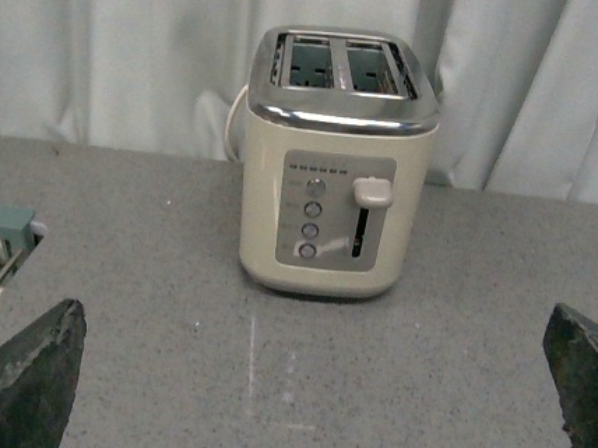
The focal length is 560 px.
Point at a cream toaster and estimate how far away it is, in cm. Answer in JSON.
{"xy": [340, 101], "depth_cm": 41.8}
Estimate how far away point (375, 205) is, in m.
0.398
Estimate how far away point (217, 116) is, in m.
0.680
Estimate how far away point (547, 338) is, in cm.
9.9
